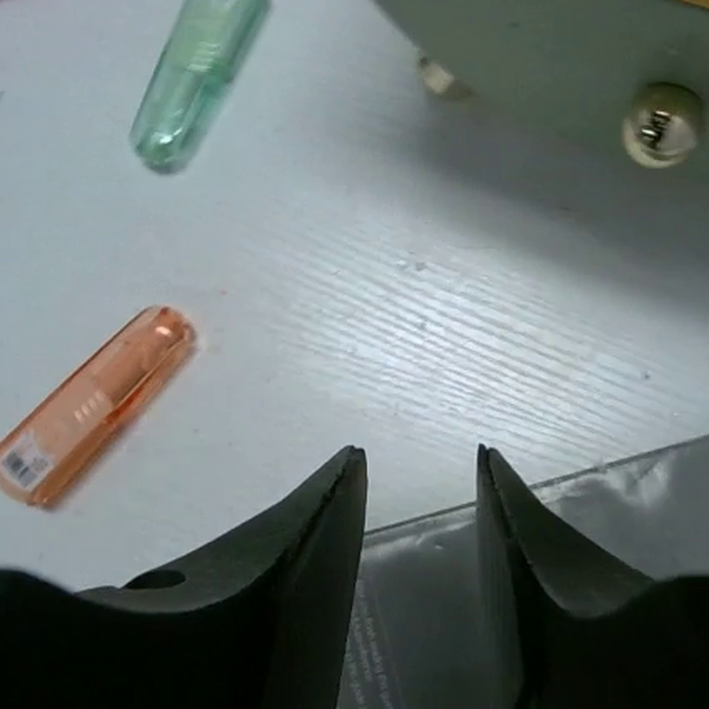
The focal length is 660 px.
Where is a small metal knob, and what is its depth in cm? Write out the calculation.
Pixel: (664, 124)
Endpoints: (662, 84), (662, 167)
Size in pixels = 167 - 84 = 83 px
Actual size: about 2.1 cm
Depth = focal length * actual size / size in pixels = 660 * 2.1 / 83 = 16.7 cm
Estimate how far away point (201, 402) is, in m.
0.239
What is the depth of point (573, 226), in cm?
24.0
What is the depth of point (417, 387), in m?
0.235
